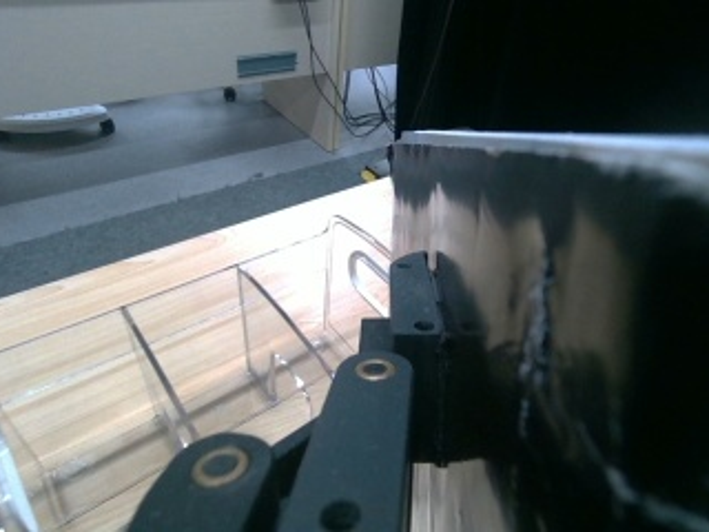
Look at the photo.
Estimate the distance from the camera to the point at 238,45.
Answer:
I'd estimate 5.0 ft.
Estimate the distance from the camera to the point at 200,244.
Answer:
I'd estimate 1.8 ft.
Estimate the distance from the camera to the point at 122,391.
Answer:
I'd estimate 1.3 ft.
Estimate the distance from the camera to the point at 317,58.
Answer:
I'd estimate 5.6 ft.
